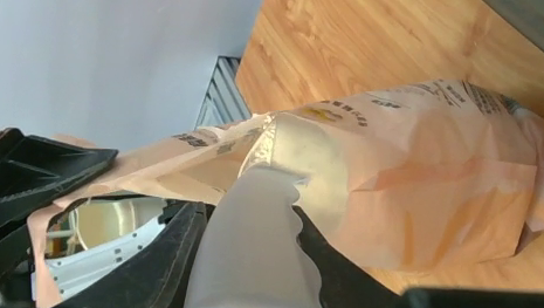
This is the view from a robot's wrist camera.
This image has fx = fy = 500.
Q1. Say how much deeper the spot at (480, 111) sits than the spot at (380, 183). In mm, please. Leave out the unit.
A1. 50

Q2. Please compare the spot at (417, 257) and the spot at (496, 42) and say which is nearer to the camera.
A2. spot at (417, 257)

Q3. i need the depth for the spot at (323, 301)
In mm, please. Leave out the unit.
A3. 78

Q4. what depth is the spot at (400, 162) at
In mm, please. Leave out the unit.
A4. 220

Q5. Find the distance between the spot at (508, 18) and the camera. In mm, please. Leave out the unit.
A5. 289

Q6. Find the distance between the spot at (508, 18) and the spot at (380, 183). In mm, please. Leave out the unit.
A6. 145

